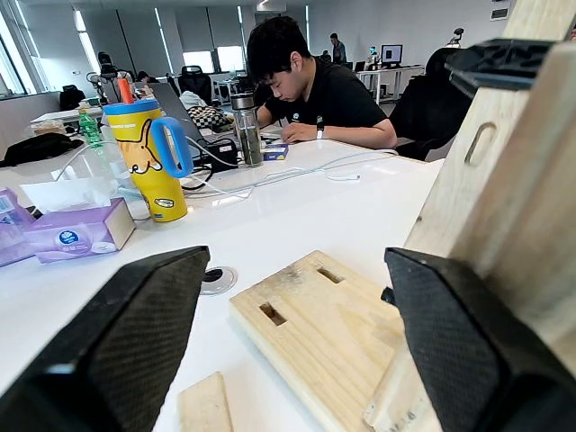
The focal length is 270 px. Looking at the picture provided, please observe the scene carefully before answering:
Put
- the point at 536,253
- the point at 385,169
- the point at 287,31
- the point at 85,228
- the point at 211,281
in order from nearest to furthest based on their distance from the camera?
the point at 536,253, the point at 211,281, the point at 85,228, the point at 385,169, the point at 287,31

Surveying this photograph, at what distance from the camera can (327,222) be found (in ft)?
1.541

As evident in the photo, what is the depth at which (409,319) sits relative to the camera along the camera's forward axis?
79 mm

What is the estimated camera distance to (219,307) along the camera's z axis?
316mm

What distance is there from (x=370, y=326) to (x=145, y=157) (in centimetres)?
44.0

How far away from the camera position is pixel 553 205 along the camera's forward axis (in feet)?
0.219

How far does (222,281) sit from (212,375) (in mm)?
147

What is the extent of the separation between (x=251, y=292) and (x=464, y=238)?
24.0 cm

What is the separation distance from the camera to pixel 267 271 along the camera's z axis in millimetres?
368

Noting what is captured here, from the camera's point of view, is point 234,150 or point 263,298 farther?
point 234,150

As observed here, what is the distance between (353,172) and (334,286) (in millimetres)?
452

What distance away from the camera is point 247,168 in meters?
0.772

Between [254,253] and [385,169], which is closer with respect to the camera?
[254,253]

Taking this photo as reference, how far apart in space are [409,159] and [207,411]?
70.8 centimetres

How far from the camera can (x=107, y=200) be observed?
0.448 meters

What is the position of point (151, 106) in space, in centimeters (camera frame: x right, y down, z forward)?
(-22.9, -20.9, 44.1)

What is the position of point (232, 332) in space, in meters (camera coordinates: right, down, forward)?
(-0.063, 0.100, 0.281)

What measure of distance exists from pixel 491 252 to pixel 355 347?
0.182 metres

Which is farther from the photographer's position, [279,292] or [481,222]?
[279,292]

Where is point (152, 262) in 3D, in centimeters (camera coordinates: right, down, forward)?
(-3.7, 0.7, 7.1)

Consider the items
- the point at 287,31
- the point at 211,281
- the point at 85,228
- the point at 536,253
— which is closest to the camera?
the point at 536,253

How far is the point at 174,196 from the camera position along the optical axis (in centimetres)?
51.3

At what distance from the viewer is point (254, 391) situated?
0.737 ft
